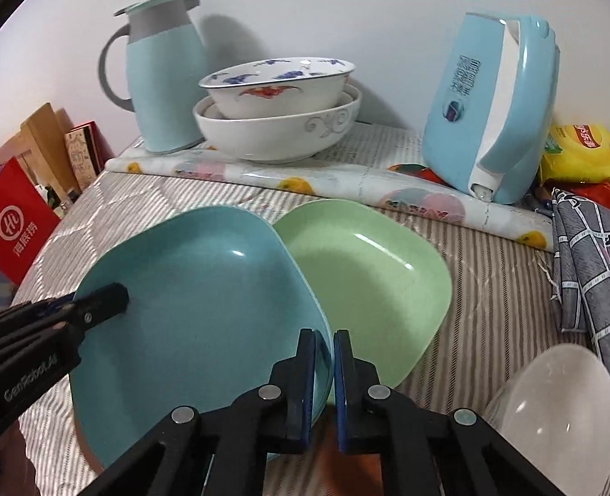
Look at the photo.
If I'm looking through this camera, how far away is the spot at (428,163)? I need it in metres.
0.273 m
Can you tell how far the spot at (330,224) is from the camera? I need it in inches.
8.8 in
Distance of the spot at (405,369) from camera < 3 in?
no
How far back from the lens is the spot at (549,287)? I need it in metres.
0.179 m
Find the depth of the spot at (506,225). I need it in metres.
0.201 m
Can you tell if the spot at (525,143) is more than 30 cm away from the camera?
no
